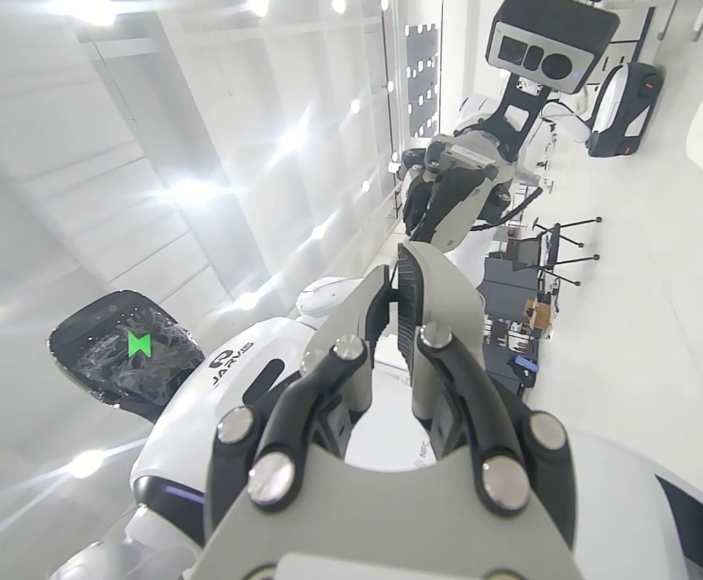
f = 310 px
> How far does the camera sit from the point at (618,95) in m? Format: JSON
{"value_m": 2.11}
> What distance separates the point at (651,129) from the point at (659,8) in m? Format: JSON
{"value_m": 1.34}
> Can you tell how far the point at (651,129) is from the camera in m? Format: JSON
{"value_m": 2.11}
